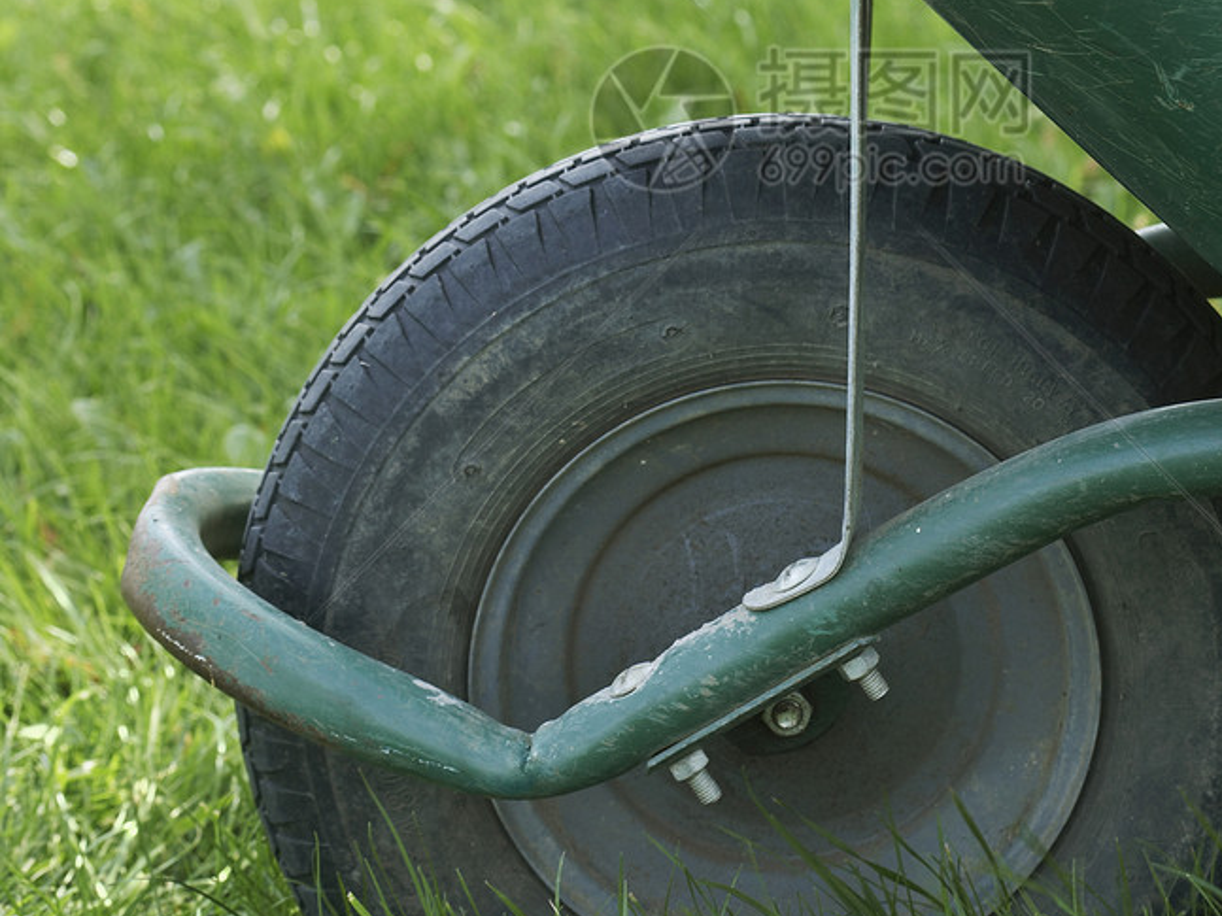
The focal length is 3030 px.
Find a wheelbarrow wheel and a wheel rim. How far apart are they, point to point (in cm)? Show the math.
Wheelbarrow wheel: pixel (701, 478), depth ~ 114.5 cm
Wheel rim: pixel (852, 752), depth ~ 115.5 cm
Difference in the image plane ~ 11.9 cm
Depth difference = 115.5 - 114.5 = 1.0 cm
Distance = sqrt(difference in the image plane**2 + depth difference**2) = sqrt(11.9**2 + 1.0**2) = 11.9 cm
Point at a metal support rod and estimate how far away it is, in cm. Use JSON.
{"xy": [860, 216], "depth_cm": 106.5}
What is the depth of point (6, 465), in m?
1.486
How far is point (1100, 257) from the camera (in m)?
1.118
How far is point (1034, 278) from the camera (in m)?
1.111
